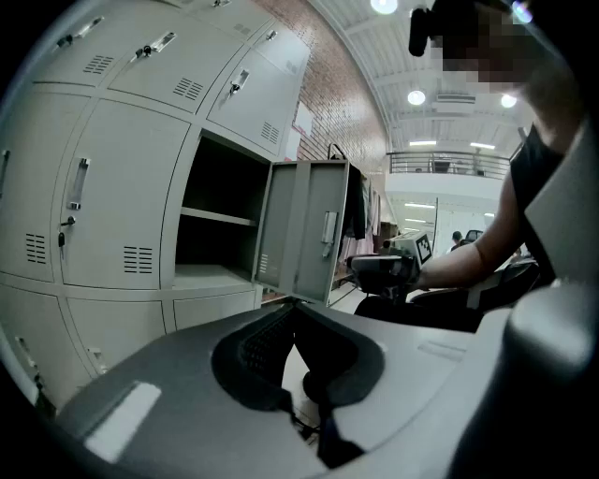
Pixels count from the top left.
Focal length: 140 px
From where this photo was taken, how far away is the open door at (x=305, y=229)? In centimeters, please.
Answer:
41.2 cm
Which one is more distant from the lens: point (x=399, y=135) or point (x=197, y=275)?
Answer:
point (x=399, y=135)
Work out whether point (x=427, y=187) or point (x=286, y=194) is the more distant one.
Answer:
point (x=427, y=187)
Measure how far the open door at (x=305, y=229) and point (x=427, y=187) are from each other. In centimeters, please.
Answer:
414.4 cm
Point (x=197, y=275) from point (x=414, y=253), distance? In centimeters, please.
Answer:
58.2 cm
